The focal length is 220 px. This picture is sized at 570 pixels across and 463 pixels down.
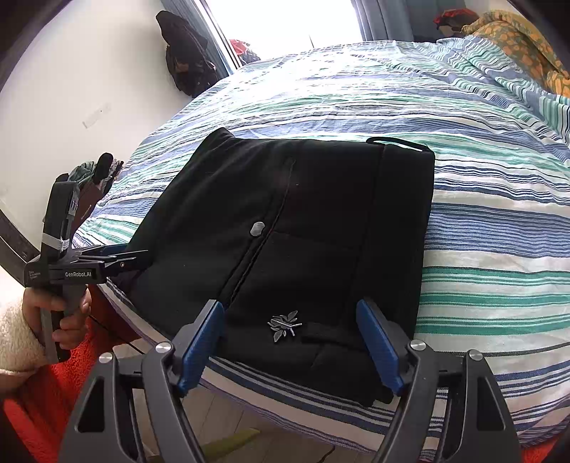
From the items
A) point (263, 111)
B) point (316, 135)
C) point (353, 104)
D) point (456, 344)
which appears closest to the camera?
point (456, 344)

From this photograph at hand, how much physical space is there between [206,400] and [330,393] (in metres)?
0.699

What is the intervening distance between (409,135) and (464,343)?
0.262 meters

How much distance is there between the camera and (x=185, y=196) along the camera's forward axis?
23.2 cm

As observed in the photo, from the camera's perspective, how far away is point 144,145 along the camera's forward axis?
0.759m

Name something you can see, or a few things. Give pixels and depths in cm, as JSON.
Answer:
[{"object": "pants", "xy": [302, 228], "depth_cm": 14.6}, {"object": "small silver insect-shaped emblem", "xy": [283, 325], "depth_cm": 12.3}]

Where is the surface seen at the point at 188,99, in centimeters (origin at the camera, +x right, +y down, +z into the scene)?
(-124.3, -181.3, 208.6)

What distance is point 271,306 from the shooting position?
13.0 centimetres

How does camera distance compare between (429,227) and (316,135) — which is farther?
(316,135)

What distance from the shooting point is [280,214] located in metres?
0.157

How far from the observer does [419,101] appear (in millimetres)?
300

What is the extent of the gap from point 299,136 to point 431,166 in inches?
9.58

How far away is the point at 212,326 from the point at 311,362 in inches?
2.18

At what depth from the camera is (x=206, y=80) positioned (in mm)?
1914

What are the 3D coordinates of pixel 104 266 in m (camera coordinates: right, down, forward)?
(-0.165, 0.019, 0.146)

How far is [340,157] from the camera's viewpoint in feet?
0.493

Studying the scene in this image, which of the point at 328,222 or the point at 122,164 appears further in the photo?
the point at 122,164

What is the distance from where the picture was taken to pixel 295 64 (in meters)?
0.888
